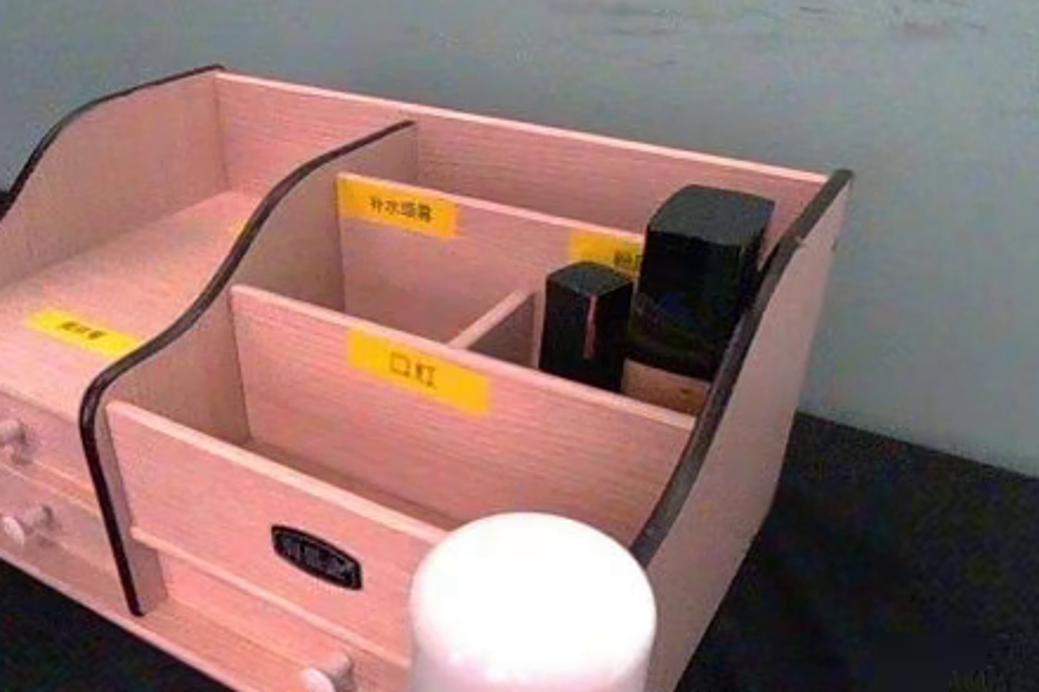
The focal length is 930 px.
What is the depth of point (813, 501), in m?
0.38
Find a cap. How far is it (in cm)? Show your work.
Pixel: (534, 610)
Edges: (415, 650), (648, 657)
Size in the image = sqrt((648 - 415)^2 + (657 - 650)^2) = 233 px
Real size: about 3.2 cm
Depth = focal length * real size / size in the image = 930 * 3.2 / 233 = 12.8 cm
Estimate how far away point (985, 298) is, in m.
0.38
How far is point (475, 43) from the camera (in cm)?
44.0
